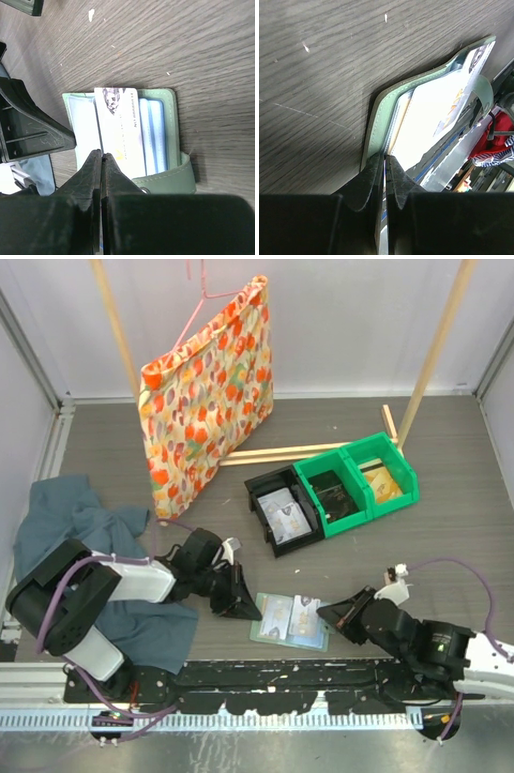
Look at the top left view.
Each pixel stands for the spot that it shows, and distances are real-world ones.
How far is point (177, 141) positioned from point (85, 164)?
0.206 feet

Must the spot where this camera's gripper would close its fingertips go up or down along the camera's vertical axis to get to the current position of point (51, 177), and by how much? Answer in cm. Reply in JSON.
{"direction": "down", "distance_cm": 6.7}

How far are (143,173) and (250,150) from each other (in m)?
0.08

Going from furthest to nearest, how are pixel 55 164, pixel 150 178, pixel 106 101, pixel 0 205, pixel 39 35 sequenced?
pixel 55 164 → pixel 39 35 → pixel 106 101 → pixel 150 178 → pixel 0 205

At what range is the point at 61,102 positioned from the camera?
0.28m

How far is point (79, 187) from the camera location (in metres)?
0.09

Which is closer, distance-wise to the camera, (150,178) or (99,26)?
(150,178)

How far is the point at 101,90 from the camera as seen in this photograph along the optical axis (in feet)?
0.62

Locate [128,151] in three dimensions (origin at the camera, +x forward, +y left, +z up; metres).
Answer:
(0.182, -0.001, -0.019)

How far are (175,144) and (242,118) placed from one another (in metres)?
0.04

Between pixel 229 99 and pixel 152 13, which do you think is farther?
pixel 152 13

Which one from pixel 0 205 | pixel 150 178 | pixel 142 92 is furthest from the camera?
pixel 142 92

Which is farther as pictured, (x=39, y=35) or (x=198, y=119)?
(x=39, y=35)

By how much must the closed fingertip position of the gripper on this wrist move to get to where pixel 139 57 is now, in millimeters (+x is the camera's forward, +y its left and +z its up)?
(9, -24, 67)

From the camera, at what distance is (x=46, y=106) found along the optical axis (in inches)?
12.66

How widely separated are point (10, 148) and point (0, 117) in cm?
3.6

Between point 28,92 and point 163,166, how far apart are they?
11.51 inches

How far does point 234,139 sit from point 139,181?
5.5 centimetres

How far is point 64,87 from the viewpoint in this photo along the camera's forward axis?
26.1 cm

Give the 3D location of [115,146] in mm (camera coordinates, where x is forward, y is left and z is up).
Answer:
(194, 10, -16)

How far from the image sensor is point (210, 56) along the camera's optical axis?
0.12 meters

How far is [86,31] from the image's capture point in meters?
0.20

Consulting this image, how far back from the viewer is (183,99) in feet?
0.46

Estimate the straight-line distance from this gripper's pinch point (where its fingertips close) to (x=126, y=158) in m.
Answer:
0.04

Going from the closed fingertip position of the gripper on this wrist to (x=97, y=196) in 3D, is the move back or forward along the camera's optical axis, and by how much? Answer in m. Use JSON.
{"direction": "back", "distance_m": 0.071}

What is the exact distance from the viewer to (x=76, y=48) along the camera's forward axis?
0.710 feet

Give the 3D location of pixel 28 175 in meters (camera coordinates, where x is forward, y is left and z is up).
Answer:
(0.538, 0.240, -0.117)
